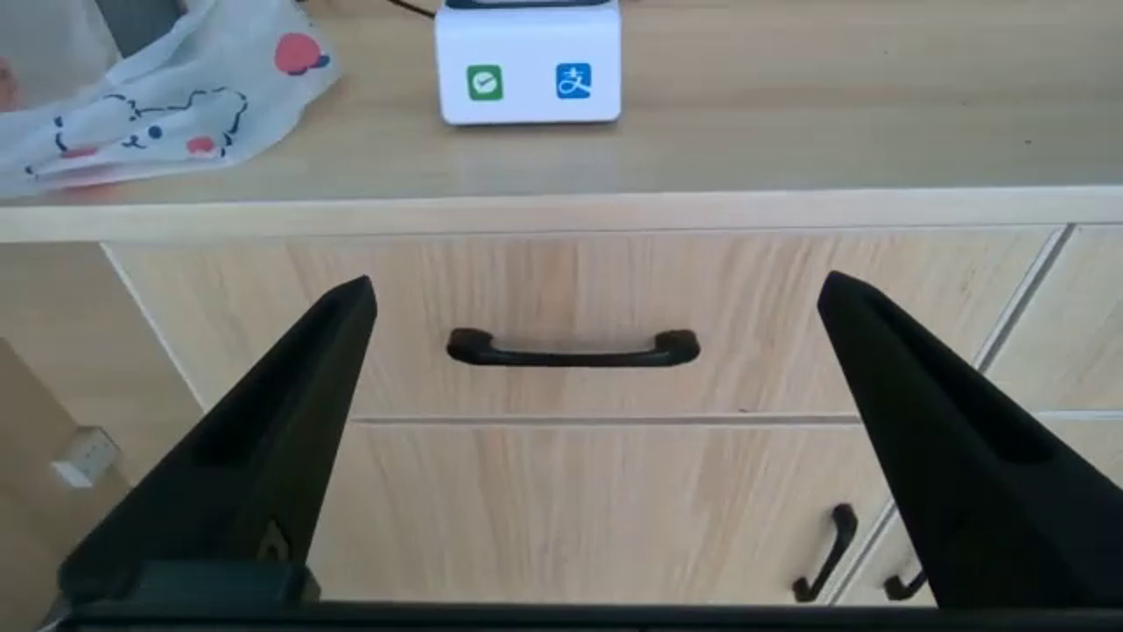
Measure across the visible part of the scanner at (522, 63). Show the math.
True span: about 9.4 cm
Edge pixels: (437, 63), (622, 63)
Span in pixels = 622 - 437 = 185 px
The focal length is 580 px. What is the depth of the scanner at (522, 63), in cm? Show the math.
Distance from the camera = focal length * true span / span in pixels = 580 * 9.4 / 185 = 29.5 cm
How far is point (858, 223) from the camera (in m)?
0.27
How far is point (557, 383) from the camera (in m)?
0.34
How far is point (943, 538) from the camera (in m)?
0.08
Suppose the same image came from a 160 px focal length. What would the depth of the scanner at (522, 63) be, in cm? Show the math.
Distance from the camera = focal length * true span / span in pixels = 160 * 9.4 / 185 = 8.1 cm
